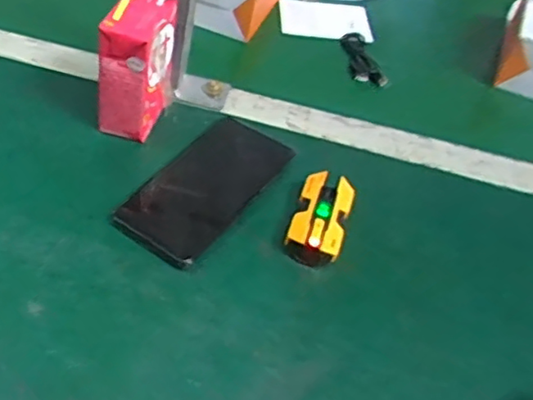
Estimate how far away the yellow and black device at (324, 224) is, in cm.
47.0
